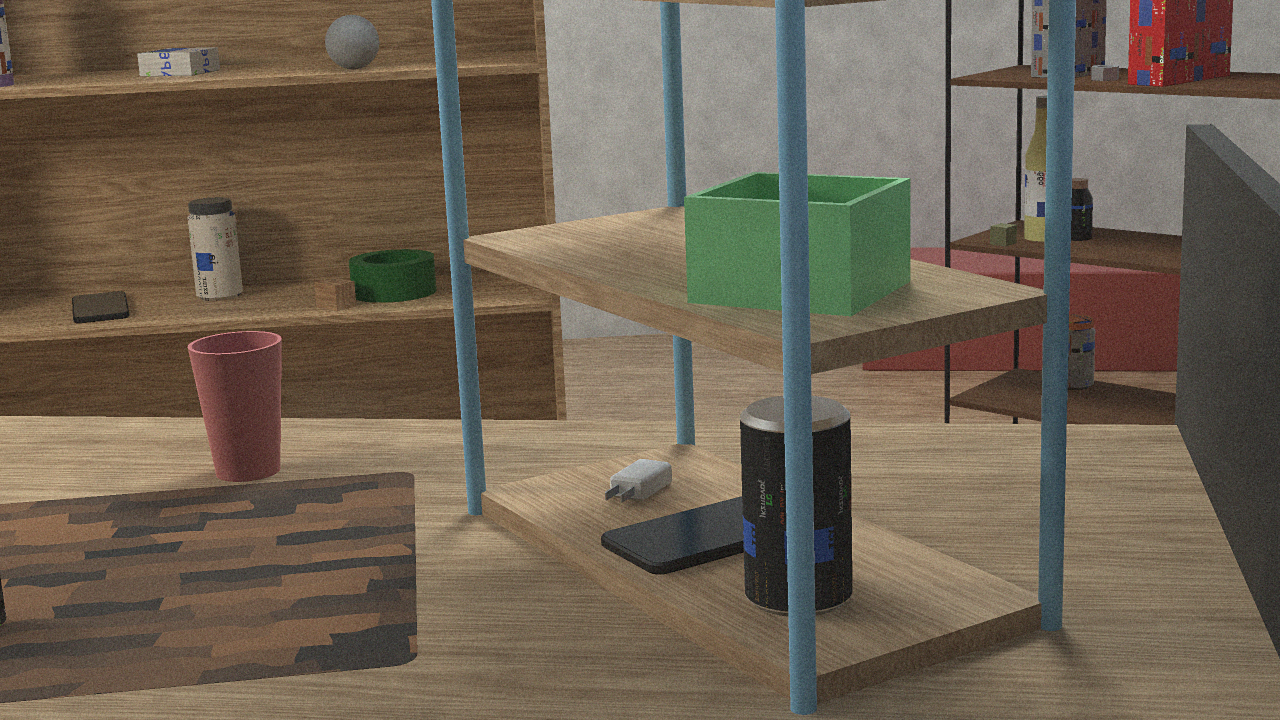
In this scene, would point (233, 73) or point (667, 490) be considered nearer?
point (667, 490)

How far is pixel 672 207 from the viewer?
133.1 cm

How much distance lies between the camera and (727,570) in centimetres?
112.3

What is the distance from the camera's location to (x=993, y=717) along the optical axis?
3.108ft

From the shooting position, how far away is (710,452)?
4.464ft

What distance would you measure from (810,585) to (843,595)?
116mm

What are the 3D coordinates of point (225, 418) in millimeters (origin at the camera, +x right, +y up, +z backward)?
(-327, -46, -1374)

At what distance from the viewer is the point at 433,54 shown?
235.0cm

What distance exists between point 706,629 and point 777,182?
0.28 m

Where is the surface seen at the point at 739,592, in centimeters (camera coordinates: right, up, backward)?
(6.2, -14.5, -108.7)

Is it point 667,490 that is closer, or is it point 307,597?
point 307,597

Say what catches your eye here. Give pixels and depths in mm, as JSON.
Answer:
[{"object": "charger", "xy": [639, 480], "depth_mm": 1253}, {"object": "can", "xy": [771, 504], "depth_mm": 1029}]

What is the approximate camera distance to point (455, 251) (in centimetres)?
124.3

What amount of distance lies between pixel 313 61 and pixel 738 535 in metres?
1.37

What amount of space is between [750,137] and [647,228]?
3.26 m

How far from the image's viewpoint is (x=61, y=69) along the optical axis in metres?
2.32

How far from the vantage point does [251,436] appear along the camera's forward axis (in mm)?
1382

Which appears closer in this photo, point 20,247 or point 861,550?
point 861,550
